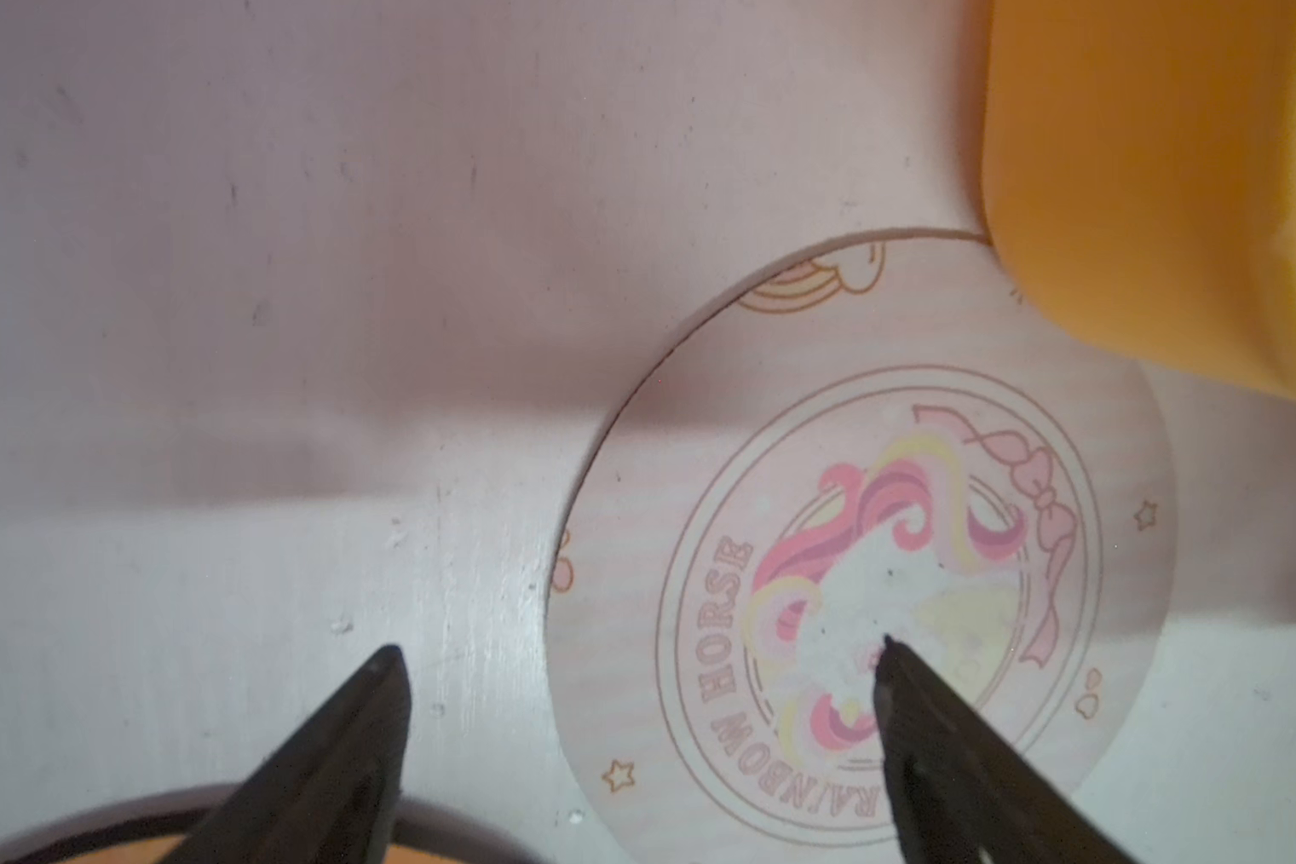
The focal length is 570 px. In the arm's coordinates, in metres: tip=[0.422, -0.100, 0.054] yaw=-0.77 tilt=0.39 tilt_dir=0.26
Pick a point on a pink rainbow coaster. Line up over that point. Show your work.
Pink rainbow coaster: pixel (875, 463)
Where the gripper would land: (599, 568)
Offset right in the picture ≈ 0.068 m
Offset up in the picture ≈ 0.020 m
Picture right, in the arm's axes = (cos(yaw), sin(yaw)) = (cos(-0.77), sin(-0.77)) = (0.718, -0.696)
Picture up, in the arm's axes = (-sin(yaw), cos(yaw)) = (0.696, 0.718)
Move = offset right × picture right + offset up × picture up = 0.068 × (0.718, -0.696) + 0.020 × (0.696, 0.718) = (0.063, -0.033) m
Goal = tip + move = (0.422, -0.100) + (0.063, -0.033) = (0.485, -0.133) m
Distance to move = √(0.063² + (-0.033)²) = 0.071 m
Lined up before moving (within 0.02 m)? 0.071 ≥ 0.02, so no
